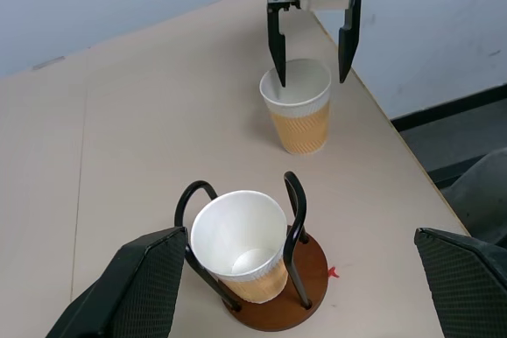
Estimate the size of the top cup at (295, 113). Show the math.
Physical span ≈ 9.8 cm
Edges: (295, 59), (295, 153)
Span in pixels = 153 − 59 = 94 px
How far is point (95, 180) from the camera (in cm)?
44.5
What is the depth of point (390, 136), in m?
0.384
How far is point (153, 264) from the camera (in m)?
0.078
